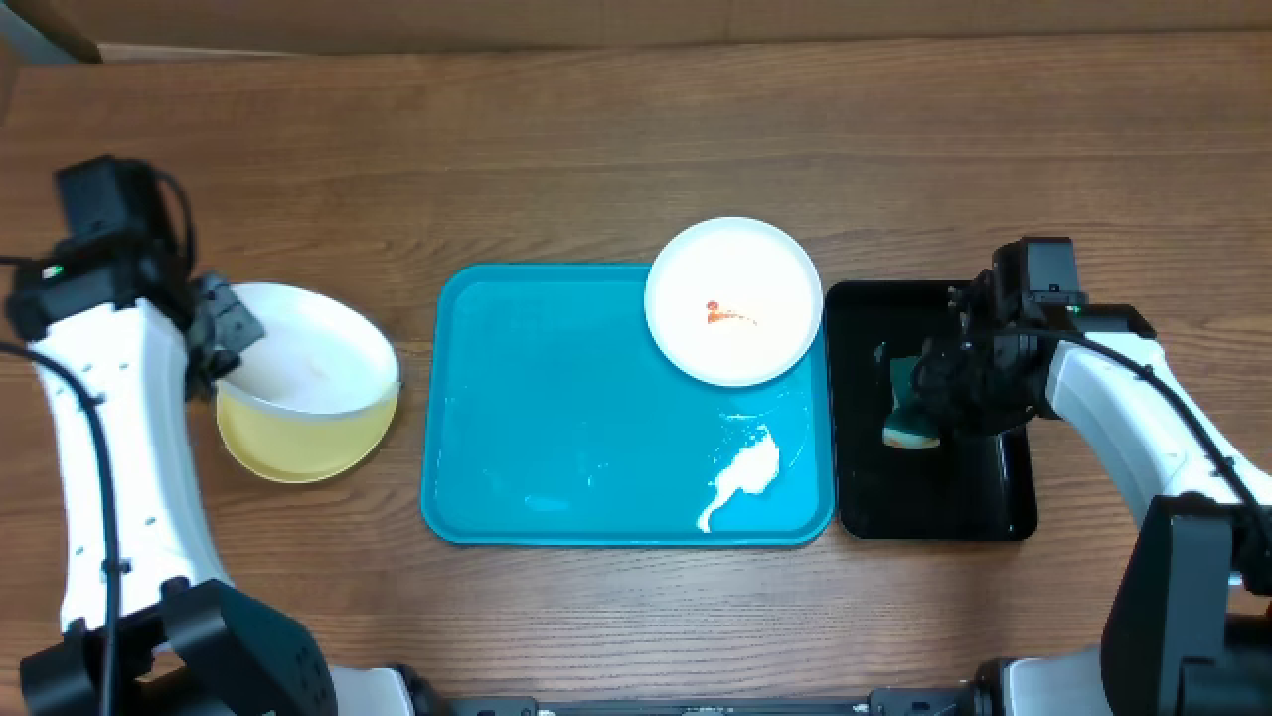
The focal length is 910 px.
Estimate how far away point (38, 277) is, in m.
0.502
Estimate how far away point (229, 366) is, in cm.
70.1
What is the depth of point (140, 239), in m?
0.517
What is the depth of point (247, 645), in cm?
40.9
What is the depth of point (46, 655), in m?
0.398
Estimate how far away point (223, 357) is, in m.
0.683
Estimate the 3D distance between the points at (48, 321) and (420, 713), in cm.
39.0
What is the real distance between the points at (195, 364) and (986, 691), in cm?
63.8
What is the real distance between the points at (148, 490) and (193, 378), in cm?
25.9
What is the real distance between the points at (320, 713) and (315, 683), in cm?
1.6
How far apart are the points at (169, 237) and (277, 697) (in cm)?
32.5
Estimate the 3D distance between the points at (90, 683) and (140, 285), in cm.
20.9
